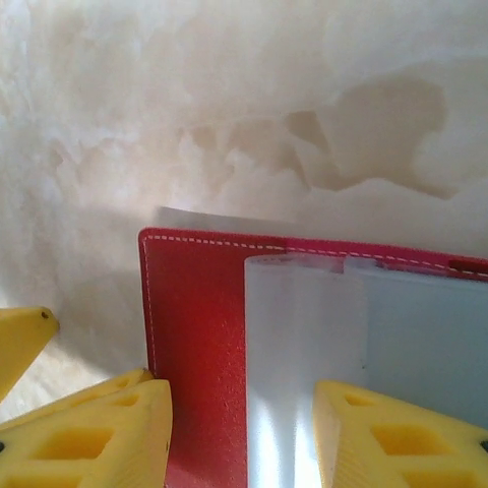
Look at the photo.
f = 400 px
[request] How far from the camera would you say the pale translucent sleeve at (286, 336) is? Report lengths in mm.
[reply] 123 millimetres.
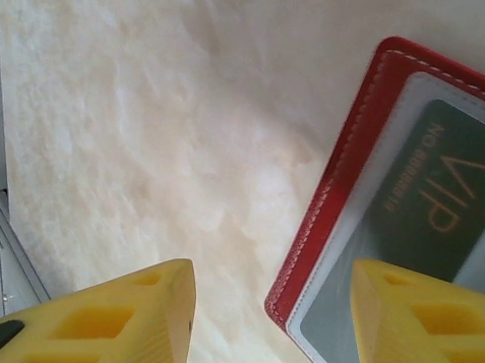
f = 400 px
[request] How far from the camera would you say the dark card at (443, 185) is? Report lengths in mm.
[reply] 91 millimetres.
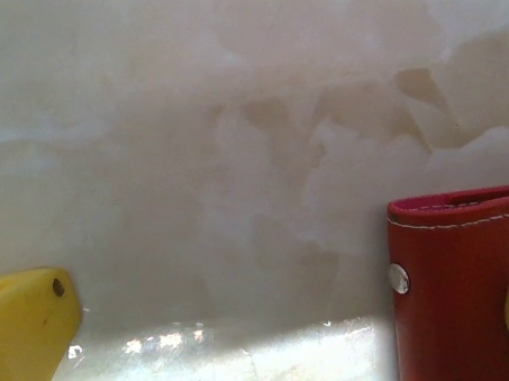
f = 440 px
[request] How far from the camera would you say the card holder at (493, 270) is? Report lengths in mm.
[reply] 93 millimetres.
